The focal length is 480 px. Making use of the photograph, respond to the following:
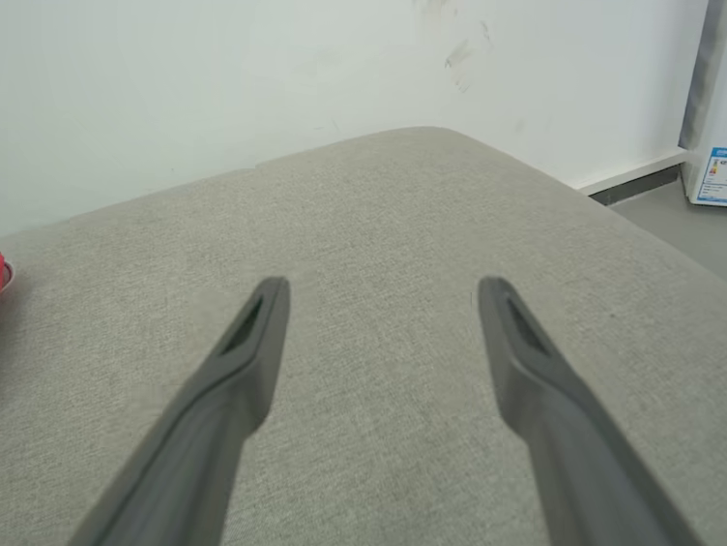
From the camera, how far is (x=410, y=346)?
0.261 metres

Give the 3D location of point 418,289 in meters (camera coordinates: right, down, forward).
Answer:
(0.034, 0.011, 0.296)

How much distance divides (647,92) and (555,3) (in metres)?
0.287

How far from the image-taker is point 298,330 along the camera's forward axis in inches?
10.96

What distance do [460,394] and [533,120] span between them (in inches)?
27.18

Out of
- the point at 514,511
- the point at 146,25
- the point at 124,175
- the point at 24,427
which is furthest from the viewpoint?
the point at 124,175

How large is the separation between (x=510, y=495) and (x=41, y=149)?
0.643 metres

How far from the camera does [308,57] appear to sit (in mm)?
630

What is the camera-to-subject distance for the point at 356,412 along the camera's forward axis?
0.234 metres

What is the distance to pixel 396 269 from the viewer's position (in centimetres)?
31.3

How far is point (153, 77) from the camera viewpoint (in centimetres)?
58.2

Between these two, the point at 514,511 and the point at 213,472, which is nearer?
the point at 213,472

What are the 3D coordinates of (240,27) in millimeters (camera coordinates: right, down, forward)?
(-154, -307, 587)

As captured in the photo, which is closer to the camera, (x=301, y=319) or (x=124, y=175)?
(x=301, y=319)

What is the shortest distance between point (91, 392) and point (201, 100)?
46.1 cm

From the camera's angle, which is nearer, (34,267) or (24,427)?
(24,427)

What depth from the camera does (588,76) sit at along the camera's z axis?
2.595 ft

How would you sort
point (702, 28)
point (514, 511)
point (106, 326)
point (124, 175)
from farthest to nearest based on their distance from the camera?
point (702, 28)
point (124, 175)
point (106, 326)
point (514, 511)

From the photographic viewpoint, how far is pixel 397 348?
0.261m

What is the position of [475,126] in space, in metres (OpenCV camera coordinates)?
(0.183, -0.239, 0.763)

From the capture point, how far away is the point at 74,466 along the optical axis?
225mm

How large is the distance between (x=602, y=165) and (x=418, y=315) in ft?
2.601

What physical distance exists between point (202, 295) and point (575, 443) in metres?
0.278
